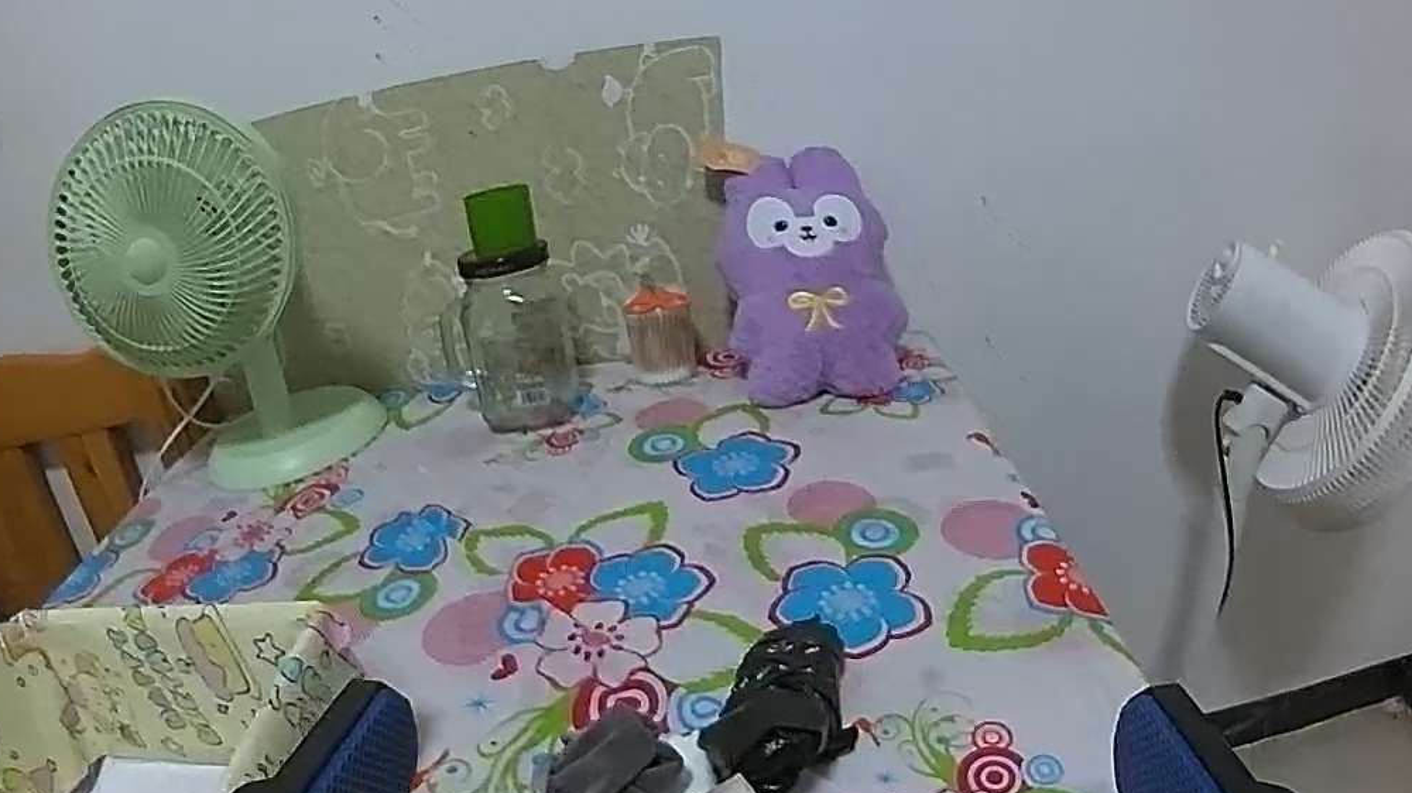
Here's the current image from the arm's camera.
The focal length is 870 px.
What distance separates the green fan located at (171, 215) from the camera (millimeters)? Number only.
483
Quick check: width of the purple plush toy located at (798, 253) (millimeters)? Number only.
122
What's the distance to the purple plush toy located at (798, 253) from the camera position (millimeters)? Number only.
654
